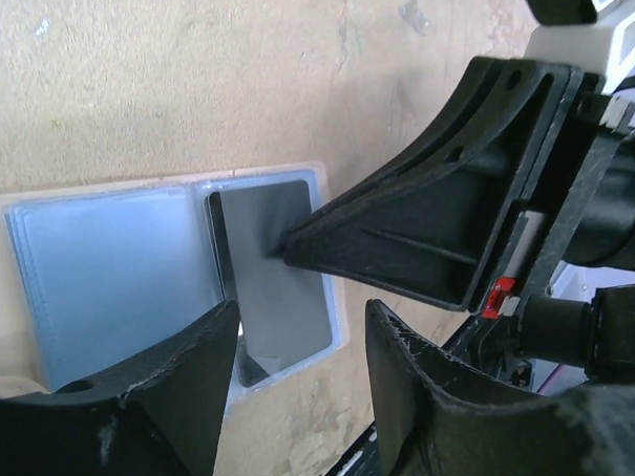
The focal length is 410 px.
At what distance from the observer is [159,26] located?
15.7 centimetres

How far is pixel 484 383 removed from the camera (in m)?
0.074

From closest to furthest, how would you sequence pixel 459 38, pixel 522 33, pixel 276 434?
1. pixel 276 434
2. pixel 459 38
3. pixel 522 33

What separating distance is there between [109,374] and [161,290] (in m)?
0.075

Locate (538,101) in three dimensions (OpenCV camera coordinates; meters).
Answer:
(0.077, -0.048, 0.140)

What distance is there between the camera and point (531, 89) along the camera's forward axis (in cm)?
13.6

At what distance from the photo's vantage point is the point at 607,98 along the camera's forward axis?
0.128 meters

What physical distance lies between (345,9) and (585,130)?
0.151 metres

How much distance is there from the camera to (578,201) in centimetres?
14.5

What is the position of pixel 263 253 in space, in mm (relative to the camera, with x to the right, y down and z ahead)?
(-24, 7, 182)

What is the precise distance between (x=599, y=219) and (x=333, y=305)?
0.436 feet

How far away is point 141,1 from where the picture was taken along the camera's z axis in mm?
152

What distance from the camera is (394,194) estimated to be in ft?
0.528

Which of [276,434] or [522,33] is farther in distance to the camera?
[522,33]

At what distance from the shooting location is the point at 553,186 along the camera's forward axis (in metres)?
0.152

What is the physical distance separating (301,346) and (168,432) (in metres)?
0.125

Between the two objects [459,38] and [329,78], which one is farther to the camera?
[459,38]

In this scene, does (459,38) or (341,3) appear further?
(459,38)

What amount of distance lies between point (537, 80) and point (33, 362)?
0.190 metres

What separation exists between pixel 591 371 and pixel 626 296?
0.070 metres

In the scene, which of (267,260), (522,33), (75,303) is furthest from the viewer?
(522,33)

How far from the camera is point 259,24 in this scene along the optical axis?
0.190 meters

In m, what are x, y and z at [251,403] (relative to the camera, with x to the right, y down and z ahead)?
(-0.031, 0.078, 0.193)
